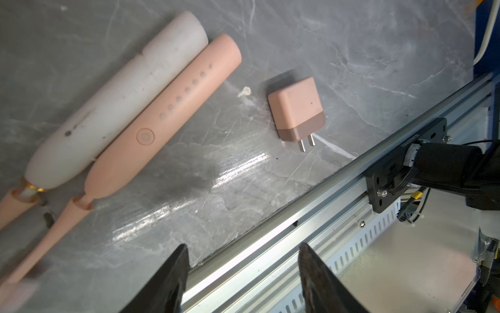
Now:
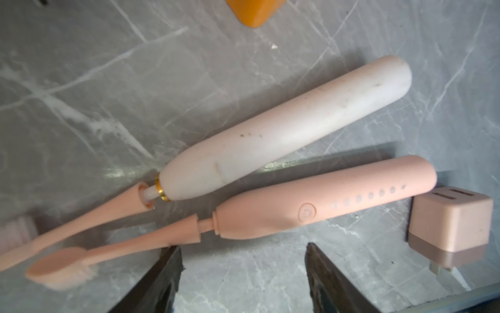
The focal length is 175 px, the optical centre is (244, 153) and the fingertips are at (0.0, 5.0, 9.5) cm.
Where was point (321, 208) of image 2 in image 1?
[155, 126]
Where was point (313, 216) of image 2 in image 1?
[153, 136]
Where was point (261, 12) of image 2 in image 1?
out of view
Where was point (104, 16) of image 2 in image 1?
out of view
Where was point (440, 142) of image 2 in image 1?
[272, 48]
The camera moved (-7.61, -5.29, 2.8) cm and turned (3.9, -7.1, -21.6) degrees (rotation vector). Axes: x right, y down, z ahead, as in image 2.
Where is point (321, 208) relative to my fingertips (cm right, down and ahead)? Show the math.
Match in image 1: (155, 126)
Lens distortion: small
Corrected for the turn = (155, 126) rotated by (-3.9, 7.1, 21.6) degrees = (194, 114)
Disparity in x = 194 - 321 = -127 px
Pixels from centre = 194 - 244 = -50 px
Depth = (focal length * move right - pixels from centre * move ahead) / disparity = (175 * (-7.61) - (-50) * 2.8) / (-127) = (-1331.75 - (-140)) / (-127) = -1191.75 / (-127) = 9.4 cm
Right of the camera: about 4.1 cm
Down from the camera: about 2.7 cm
From the fingertips = (right, down, depth) - fingertips = (4.1, 2.7, 9.4) - (0.0, 5.0, 9.5) = (4.1, -2.3, -0.1) cm
Would the fingertips close on that exact spot? no
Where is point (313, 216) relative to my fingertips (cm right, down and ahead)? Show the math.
Match in image 1: (153, 136)
Lens distortion: small
Corrected for the turn = (153, 136) rotated by (-3.9, 7.1, 21.6) degrees = (189, 122)
Disparity in x = 189 - 313 = -124 px
Pixels from centre = 189 - 244 = -55 px
Depth = (focal length * move right - pixels from centre * move ahead) / disparity = (175 * (-7.61) - (-55) * 2.8) / (-124) = (-1331.75 - (-154)) / (-124) = -1177.75 / (-124) = 9.5 cm
Right of the camera: about 3.8 cm
Down from the camera: about 3.2 cm
From the fingertips = (right, down, depth) - fingertips = (3.8, 3.2, 9.5) - (0.0, 5.0, 9.5) = (3.8, -1.8, 0.0) cm
Would the fingertips close on that exact spot? maybe
